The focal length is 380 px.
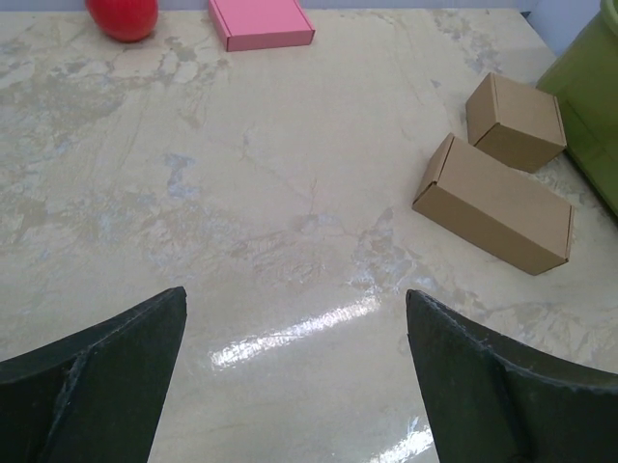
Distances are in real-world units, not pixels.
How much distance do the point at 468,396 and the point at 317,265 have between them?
311 mm

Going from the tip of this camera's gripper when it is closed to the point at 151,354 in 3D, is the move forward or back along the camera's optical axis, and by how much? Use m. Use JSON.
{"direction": "back", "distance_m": 0.034}

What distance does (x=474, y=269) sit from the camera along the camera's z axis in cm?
45.1

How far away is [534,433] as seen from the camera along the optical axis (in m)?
0.063

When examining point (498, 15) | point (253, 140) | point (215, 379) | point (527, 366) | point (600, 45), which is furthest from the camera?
point (498, 15)

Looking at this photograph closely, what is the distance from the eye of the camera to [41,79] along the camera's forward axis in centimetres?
40.7

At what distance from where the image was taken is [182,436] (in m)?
0.300

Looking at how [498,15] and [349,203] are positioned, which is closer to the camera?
[349,203]

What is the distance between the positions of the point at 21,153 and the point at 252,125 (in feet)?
0.776

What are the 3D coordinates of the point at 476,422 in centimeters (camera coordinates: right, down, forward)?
(3.7, 4.3, 8.5)

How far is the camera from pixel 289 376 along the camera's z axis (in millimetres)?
341

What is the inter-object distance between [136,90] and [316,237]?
0.890 feet

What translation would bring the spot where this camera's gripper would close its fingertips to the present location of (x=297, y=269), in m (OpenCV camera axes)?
(-0.010, 0.012, 0.242)

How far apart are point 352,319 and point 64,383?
1.067 feet

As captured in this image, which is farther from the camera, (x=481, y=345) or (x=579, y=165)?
(x=579, y=165)

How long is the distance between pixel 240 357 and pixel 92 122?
295mm

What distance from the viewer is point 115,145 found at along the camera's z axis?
396 mm

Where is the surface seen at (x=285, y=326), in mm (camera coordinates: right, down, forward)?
(-29, 88, 361)

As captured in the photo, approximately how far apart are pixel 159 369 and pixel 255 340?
0.233 metres

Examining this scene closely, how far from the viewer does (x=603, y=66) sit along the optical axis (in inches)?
19.70

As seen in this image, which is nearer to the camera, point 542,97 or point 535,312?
point 535,312

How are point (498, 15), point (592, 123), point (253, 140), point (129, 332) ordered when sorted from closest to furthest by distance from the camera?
point (129, 332), point (253, 140), point (592, 123), point (498, 15)

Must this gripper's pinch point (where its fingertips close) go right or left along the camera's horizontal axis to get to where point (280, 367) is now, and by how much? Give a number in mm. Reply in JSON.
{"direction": "left", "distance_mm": 24}

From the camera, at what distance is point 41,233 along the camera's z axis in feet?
1.109

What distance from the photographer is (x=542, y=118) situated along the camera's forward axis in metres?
0.519

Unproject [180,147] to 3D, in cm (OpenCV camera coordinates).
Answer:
(-15.0, -9.7, 41.6)

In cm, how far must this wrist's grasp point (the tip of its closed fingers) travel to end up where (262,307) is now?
22.4
